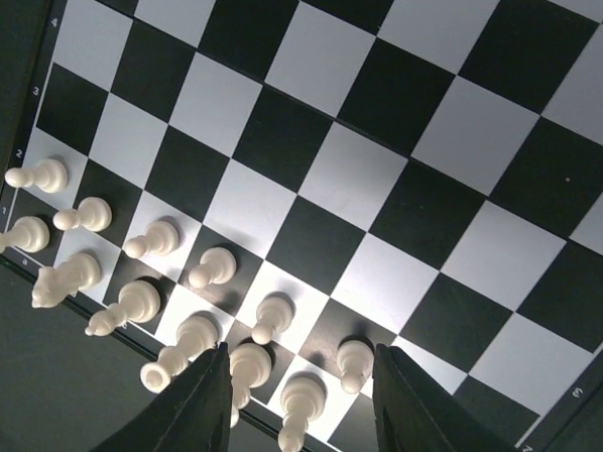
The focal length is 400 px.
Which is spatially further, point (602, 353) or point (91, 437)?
point (91, 437)

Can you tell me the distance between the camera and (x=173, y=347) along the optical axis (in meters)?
0.157

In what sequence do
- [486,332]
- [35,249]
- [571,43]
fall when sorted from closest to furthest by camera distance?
[571,43]
[486,332]
[35,249]

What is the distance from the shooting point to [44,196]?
186mm

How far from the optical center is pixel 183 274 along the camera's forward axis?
177 millimetres

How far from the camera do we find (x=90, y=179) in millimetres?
179

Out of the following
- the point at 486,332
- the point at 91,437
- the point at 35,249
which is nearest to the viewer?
the point at 486,332

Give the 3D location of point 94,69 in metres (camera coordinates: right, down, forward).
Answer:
(-0.090, -0.068, 0.169)

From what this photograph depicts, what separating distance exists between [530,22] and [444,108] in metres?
0.037

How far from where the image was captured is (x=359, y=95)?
0.148 meters

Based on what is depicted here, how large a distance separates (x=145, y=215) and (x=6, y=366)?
0.507 feet

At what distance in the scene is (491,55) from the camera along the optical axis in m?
0.136

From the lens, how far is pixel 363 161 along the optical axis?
15.2 centimetres

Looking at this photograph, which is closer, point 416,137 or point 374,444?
point 416,137

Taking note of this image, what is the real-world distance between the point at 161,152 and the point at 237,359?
95mm

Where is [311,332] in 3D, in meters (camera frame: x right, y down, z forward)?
(0.004, 0.046, 0.169)

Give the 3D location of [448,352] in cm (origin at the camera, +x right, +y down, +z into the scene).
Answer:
(5.9, 5.1, 15.9)

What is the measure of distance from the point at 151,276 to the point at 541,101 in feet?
0.563

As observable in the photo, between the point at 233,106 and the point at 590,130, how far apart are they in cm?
12.8

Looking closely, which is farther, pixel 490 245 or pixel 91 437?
pixel 91 437

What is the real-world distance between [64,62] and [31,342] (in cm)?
16.1

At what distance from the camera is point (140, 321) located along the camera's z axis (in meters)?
0.179

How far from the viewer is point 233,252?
0.170 m
